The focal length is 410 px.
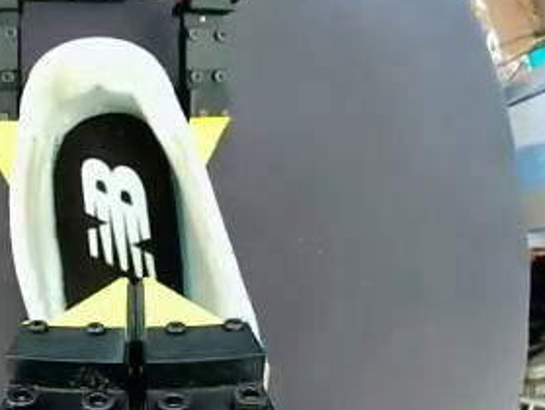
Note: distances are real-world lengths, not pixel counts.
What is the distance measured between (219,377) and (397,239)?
23.9 centimetres

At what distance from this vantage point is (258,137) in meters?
0.251

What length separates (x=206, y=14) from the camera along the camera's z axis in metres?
0.177

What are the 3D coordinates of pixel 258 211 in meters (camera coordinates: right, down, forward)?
(-0.008, 0.004, 0.248)

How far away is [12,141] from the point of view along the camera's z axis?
148 millimetres

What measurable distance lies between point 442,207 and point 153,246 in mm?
232

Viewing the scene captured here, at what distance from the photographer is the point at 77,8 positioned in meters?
0.209

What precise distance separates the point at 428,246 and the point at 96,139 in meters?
0.250

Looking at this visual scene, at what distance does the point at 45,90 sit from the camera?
5.19 inches

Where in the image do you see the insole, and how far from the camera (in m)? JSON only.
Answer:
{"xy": [114, 202], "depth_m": 0.179}

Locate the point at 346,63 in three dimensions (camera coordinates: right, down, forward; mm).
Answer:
(58, -98, 286)

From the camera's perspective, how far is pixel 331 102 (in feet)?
0.907

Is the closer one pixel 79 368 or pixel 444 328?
pixel 79 368

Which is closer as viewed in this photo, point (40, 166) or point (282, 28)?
point (40, 166)

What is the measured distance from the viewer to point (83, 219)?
0.175 m

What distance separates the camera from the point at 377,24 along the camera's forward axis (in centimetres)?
30.5

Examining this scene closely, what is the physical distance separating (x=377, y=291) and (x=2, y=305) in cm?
23.5

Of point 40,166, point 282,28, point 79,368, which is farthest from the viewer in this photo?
point 282,28
